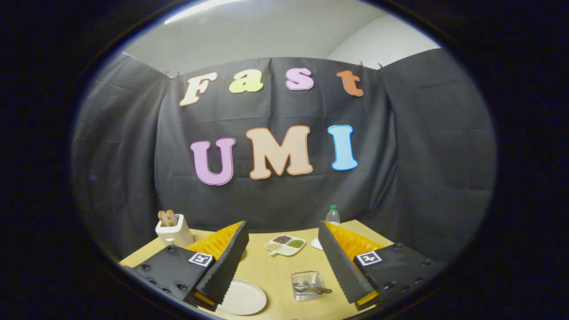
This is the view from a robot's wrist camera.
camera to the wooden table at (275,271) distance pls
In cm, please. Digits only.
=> 39.2
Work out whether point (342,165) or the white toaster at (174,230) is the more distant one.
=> point (342,165)
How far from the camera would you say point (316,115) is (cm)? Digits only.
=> 79.6
